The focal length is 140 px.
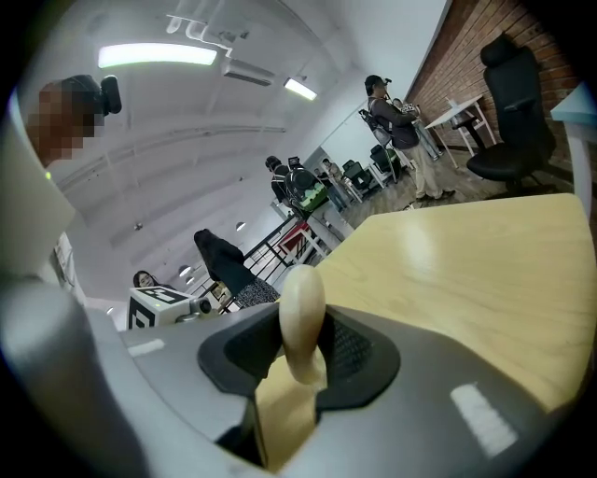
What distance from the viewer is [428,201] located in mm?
1485

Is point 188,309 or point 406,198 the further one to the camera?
point 406,198

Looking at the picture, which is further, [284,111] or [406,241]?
[284,111]

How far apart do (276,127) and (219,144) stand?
1940 millimetres

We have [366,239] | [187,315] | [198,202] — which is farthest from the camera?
[198,202]

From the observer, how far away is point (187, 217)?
4491 mm

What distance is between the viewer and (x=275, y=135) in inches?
174.23

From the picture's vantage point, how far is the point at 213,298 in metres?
1.55

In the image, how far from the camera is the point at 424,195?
1.63 m

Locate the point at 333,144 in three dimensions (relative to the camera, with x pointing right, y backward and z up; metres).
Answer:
(1.032, -3.939, 2.873)

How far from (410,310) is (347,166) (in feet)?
13.21

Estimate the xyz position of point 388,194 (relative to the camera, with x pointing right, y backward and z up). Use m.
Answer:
(1.977, -2.818, 0.918)

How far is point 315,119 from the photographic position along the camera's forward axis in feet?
12.18

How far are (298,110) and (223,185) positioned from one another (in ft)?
12.33

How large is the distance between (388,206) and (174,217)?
243.27 inches

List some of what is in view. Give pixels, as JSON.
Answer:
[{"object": "soap", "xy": [300, 313]}]

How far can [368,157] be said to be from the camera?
3.65 meters

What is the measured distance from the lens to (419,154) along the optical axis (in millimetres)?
1097
